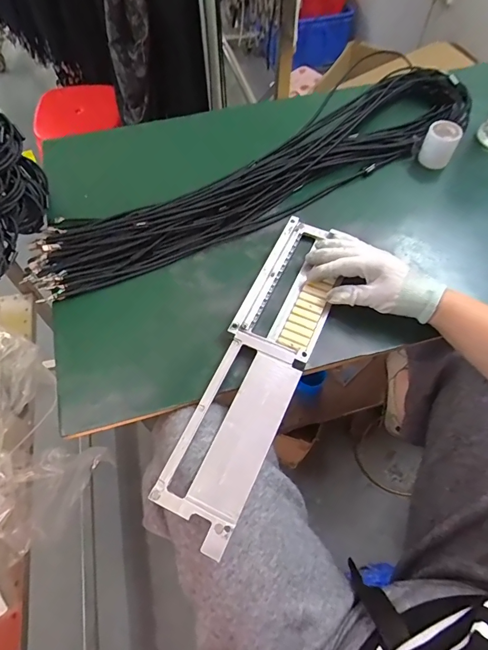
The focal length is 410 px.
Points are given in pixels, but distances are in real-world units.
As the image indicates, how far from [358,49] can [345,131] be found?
119.9 cm

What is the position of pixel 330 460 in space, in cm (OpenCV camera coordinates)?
(25.1, 39.5, 118.8)

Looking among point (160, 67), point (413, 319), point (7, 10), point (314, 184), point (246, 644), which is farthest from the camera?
point (7, 10)

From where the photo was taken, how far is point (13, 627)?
0.63 metres

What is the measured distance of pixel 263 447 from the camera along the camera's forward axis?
1.407 feet

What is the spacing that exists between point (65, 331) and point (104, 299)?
0.06 metres

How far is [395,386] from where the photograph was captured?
88.0 cm

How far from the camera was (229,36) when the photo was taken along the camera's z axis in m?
1.55

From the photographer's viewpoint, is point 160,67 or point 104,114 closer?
point 160,67

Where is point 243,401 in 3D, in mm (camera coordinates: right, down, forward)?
(-1, 83, 444)

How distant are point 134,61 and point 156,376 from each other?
850 mm

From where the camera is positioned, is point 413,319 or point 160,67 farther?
point 160,67

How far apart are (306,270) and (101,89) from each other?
1.17m

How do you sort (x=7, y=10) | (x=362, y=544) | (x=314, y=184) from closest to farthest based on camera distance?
1. (x=314, y=184)
2. (x=362, y=544)
3. (x=7, y=10)

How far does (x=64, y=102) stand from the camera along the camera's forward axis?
1.28 m

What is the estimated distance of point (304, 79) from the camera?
1727mm

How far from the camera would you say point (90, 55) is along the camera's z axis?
130.7 centimetres

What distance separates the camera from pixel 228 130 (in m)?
0.66

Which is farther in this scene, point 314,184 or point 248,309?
point 314,184

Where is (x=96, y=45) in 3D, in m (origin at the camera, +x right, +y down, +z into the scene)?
(-0.454, -0.863, 1.256)

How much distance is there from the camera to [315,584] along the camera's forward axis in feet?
1.40

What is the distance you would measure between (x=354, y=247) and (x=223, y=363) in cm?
22.2

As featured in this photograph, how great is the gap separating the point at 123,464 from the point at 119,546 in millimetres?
213
